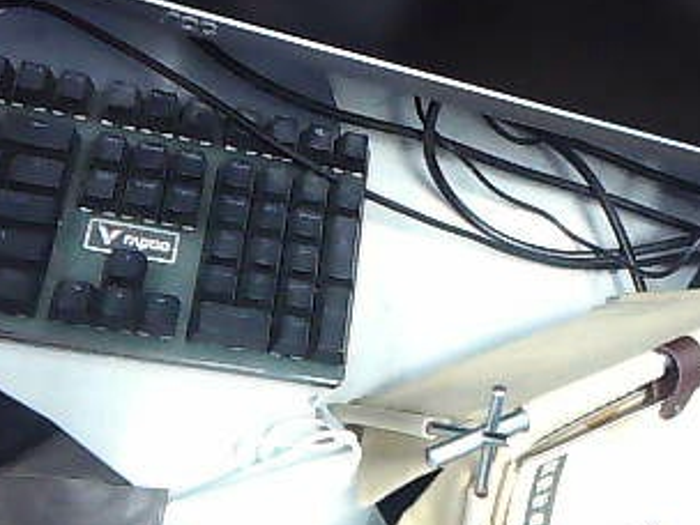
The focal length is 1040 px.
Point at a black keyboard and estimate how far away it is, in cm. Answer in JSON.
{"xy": [125, 233], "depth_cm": 50.8}
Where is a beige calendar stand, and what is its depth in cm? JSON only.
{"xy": [606, 461], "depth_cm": 45.7}
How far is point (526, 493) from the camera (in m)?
0.435
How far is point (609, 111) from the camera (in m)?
0.496
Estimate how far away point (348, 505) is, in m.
0.510
